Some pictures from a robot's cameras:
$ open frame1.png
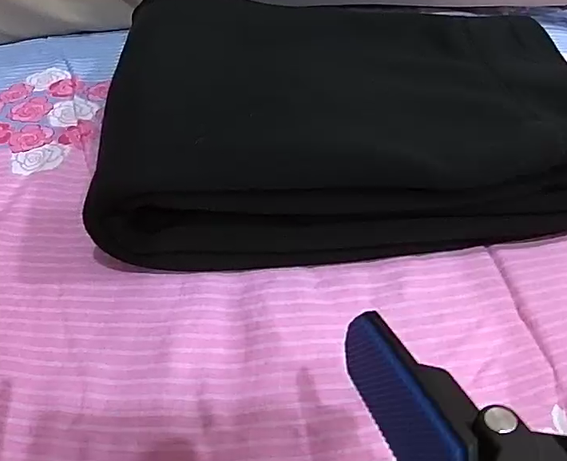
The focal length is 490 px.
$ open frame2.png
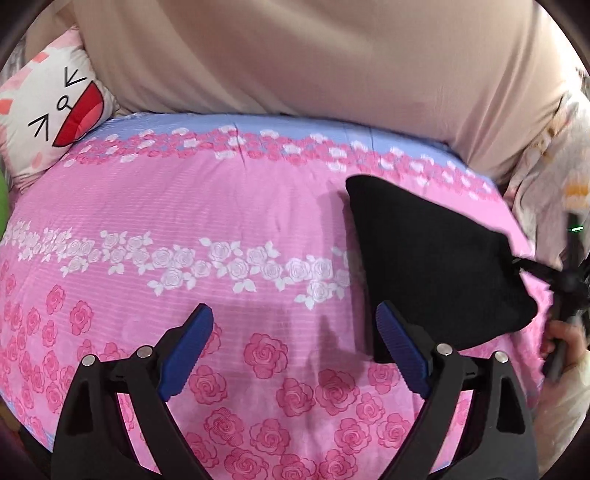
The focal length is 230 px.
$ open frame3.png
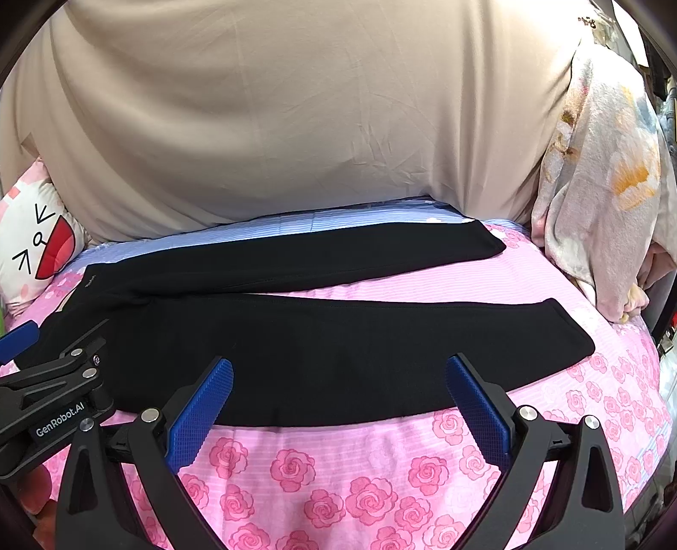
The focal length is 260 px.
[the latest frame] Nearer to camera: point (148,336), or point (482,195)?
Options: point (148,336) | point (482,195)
point (148,336)
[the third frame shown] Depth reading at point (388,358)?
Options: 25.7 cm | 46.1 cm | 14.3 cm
25.7 cm
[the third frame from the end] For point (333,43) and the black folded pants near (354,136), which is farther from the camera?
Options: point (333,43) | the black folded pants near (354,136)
point (333,43)
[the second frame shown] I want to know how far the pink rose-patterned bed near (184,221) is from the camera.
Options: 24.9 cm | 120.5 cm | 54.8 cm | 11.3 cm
24.9 cm
